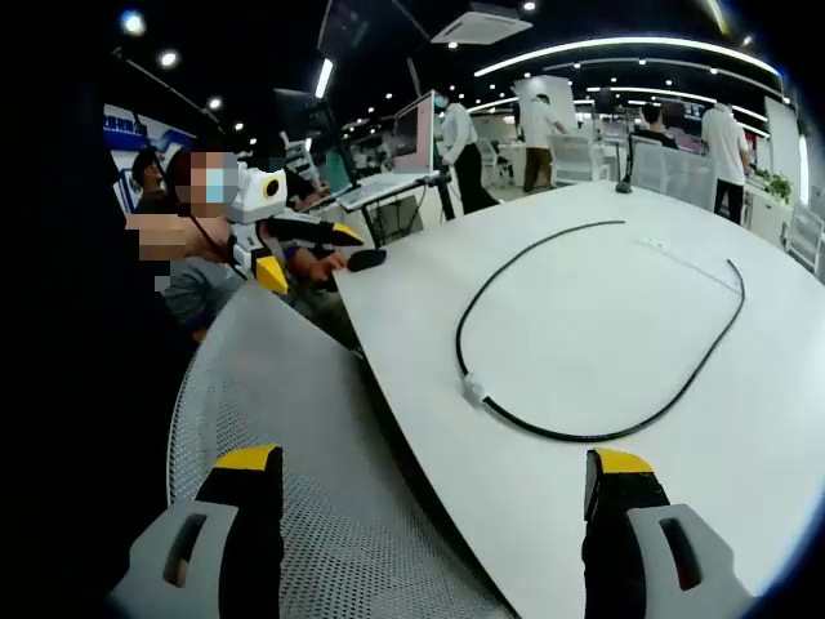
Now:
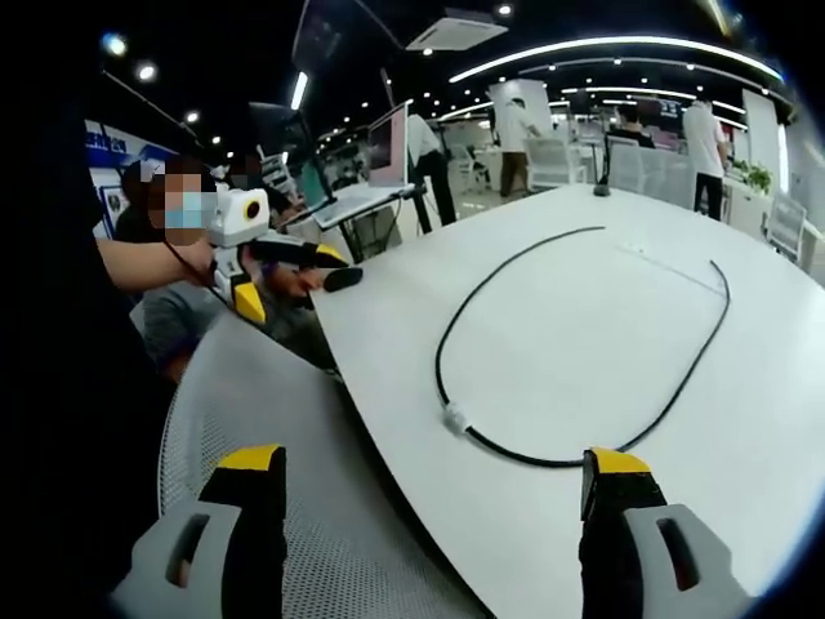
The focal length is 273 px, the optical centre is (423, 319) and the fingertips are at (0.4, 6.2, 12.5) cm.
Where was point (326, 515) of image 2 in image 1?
[344, 494]
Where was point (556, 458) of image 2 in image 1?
[572, 433]
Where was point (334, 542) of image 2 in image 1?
[350, 522]
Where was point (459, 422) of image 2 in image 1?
[477, 392]
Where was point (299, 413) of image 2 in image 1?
[321, 390]
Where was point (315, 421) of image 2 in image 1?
[336, 399]
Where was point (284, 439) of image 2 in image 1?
[302, 418]
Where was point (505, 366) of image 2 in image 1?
[524, 343]
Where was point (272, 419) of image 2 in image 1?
[294, 395]
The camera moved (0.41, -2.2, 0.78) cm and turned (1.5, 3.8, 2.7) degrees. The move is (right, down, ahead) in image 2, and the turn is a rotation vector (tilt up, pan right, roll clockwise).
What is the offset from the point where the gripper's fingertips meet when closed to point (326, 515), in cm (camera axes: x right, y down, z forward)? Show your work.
Match in image 1: (344, 494)
Lens distortion: too large to triangulate
Depth by eye: about 18.1 cm
Right of the camera: about -8.5 cm
Down from the camera: about 17.0 cm
Offset = (right, down, depth) - fingertips = (-8.5, 17.0, 18.1) - (0.4, 6.2, 12.5) = (-8.9, 10.8, 5.6) cm
Is that point where the fingertips would close? no
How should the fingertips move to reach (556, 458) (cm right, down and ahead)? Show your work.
Match in image 1: (572, 433)
Lens distortion: too large to triangulate
Depth by eye: about 20.1 cm
Right of the camera: about 11.9 cm
Down from the camera: about 12.5 cm
Offset = (right, down, depth) - fingertips = (11.9, 12.5, 20.1) - (0.4, 6.2, 12.5) = (11.5, 6.3, 7.6) cm
Is that point where the fingertips would close? no
